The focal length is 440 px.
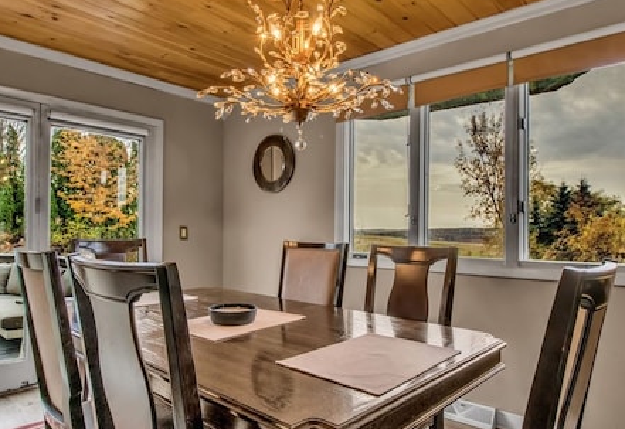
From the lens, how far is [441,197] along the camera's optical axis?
294 centimetres

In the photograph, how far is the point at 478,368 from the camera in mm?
1292

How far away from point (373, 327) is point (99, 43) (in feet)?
9.09

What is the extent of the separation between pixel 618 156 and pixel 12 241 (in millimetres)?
3822

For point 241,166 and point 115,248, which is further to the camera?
point 241,166

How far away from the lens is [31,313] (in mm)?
1506

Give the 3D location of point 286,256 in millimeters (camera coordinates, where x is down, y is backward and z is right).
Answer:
(260, -2604, -154)

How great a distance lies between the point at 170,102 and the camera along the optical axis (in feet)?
13.1

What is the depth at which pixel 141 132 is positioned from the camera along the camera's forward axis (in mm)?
3777

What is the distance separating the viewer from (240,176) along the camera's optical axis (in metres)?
4.21

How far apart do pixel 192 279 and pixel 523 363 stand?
284 cm

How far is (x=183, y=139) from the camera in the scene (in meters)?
4.06

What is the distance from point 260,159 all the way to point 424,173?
160 centimetres

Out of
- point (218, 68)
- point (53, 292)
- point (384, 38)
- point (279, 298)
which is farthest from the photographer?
point (218, 68)

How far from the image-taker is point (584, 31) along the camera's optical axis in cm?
239

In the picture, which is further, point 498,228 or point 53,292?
point 498,228

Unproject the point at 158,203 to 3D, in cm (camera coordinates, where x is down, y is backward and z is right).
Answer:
(-9, -384, -136)

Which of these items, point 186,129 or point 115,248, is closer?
point 115,248

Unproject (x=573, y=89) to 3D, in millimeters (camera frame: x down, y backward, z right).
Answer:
(-686, -2479, 1447)

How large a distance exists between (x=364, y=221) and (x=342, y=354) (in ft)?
6.97

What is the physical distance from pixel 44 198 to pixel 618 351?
147 inches

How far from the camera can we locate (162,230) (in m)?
3.84

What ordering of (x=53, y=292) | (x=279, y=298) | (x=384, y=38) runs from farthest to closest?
(x=384, y=38) > (x=279, y=298) > (x=53, y=292)
